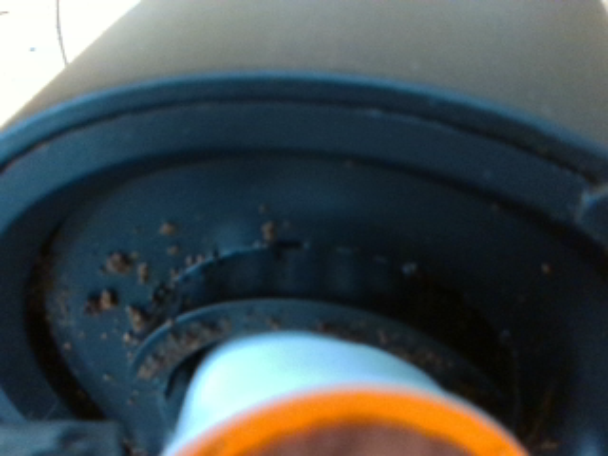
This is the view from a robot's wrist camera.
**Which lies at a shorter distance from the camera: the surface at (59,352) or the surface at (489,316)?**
the surface at (489,316)

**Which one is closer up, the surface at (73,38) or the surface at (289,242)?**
the surface at (289,242)

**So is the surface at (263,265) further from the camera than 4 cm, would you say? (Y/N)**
Y

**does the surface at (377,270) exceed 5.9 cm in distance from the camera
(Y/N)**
Y

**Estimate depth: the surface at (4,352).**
about 9.3 cm

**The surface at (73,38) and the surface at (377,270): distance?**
about 35.0 cm

